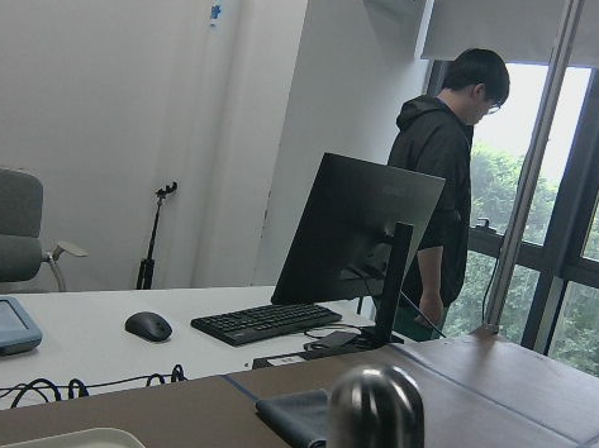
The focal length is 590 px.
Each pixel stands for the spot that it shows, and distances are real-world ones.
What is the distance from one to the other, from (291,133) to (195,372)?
158.6 cm

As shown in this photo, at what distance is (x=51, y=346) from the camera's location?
44.13 inches

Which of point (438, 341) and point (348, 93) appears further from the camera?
point (348, 93)

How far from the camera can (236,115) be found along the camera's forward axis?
2.692 m

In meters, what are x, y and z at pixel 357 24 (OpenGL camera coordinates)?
(0.261, 0.887, -2.656)

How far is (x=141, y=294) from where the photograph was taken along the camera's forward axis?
1.548m

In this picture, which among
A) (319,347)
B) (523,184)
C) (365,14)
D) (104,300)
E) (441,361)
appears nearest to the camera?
(441,361)

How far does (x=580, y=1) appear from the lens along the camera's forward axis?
127.9cm

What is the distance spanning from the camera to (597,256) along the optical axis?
260.7 cm

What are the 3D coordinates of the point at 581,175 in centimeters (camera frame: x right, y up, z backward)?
(127.8, 22.2, -261.0)

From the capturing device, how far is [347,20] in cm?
261.1

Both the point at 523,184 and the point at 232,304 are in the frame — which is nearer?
the point at 523,184

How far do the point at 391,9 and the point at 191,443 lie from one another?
8.246 feet

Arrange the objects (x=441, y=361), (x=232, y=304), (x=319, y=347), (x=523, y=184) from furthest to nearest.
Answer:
1. (x=232, y=304)
2. (x=523, y=184)
3. (x=319, y=347)
4. (x=441, y=361)

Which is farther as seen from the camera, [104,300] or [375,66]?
[375,66]

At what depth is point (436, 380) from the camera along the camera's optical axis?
1028mm

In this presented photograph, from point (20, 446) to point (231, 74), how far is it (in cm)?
231.5

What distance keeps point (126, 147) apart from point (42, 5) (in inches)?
26.46

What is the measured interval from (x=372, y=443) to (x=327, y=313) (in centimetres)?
154.9

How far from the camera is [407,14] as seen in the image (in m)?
2.858

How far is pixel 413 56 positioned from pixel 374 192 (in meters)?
1.917

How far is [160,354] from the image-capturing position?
3.856ft

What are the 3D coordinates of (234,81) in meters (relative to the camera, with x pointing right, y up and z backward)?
(-0.288, 0.639, -2.701)
